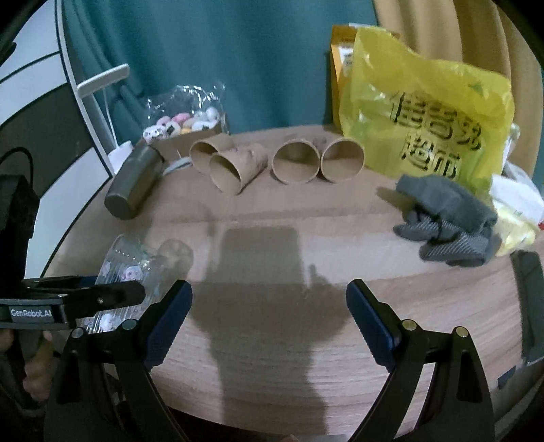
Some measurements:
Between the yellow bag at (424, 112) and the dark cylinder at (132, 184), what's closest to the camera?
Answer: The yellow bag.
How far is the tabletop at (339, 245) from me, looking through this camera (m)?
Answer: 0.227 m.
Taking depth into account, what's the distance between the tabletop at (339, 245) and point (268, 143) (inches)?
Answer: 12.6 in.
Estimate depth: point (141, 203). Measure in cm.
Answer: 37.1 cm.
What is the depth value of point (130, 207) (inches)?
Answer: 12.3 in.
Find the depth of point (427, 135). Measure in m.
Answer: 0.228 m.
